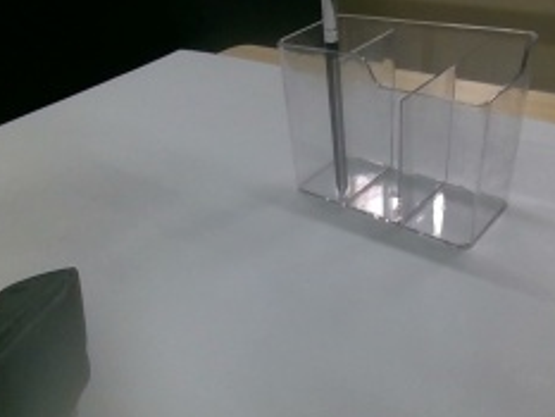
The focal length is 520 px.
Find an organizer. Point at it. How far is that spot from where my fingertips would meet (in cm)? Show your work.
Where the fingertips would meet: pixel (321, 283), depth ≈ 11.2 cm
Organizer: pixel (406, 101), depth ≈ 25.3 cm
Forward = object depth − fingertip depth = 25.3 − 11.2 = 14.1 cm
Right of the fingertips ≈ 5.3 cm
Down from the fingertips ≈ -8.1 cm
Total distance = √(forward² + right² + down²) = √(14.1² + 5.3² + (-8.1)²) = 17.1 cm
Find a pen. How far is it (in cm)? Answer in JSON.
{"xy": [332, 44], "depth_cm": 27.9}
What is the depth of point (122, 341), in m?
0.264
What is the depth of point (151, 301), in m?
0.286
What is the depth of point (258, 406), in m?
0.223
